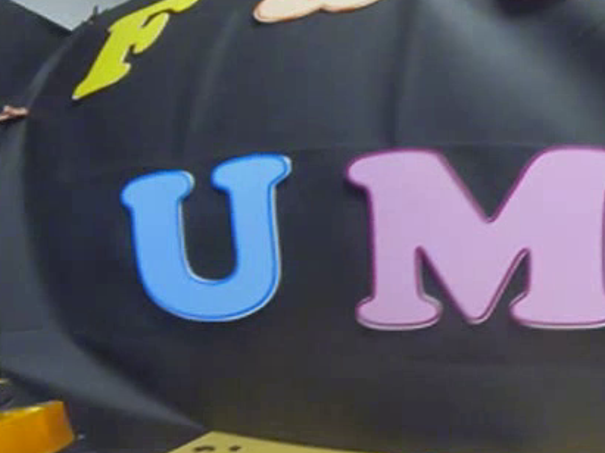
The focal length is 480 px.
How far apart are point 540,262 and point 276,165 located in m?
0.427

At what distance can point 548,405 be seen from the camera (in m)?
0.548

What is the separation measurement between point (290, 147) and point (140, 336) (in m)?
0.500

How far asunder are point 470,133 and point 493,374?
1.268 feet

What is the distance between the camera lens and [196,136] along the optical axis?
78.4cm

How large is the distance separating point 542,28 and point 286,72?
0.389 meters

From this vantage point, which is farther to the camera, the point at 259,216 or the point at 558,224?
the point at 259,216

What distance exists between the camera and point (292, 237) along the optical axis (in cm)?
72.3

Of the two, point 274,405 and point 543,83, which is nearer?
point 543,83

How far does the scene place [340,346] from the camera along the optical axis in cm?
69.4

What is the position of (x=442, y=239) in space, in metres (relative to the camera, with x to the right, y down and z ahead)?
(0.187, 0.019, 0.606)

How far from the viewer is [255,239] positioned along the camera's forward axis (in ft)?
2.433

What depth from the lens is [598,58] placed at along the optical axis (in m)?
0.501

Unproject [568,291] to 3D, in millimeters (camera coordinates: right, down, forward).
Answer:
(343, 93, 526)

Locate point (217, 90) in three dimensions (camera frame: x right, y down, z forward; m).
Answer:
(-0.169, -0.262, 0.782)

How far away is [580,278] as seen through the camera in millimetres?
518

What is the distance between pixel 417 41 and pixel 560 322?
1.638 ft

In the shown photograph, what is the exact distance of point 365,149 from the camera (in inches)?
26.07

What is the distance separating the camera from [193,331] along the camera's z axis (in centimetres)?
81.9

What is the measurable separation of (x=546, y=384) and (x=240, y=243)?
1.734 ft
